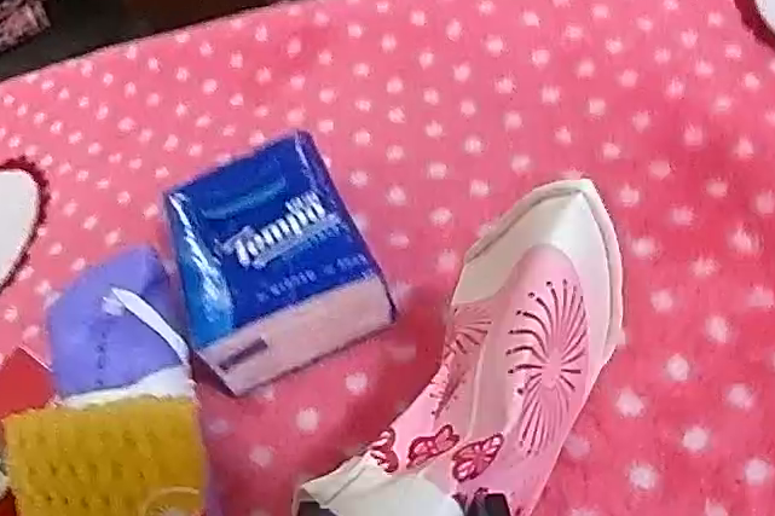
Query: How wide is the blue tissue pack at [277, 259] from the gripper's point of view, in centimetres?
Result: 5.2 cm
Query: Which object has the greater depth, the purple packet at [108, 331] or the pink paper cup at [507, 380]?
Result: the purple packet
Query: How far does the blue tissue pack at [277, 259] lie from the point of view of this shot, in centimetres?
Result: 20.0 cm
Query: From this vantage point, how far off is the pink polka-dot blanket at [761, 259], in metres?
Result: 0.192 m
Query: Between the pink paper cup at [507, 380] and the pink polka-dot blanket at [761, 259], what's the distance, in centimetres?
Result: 10.9 cm
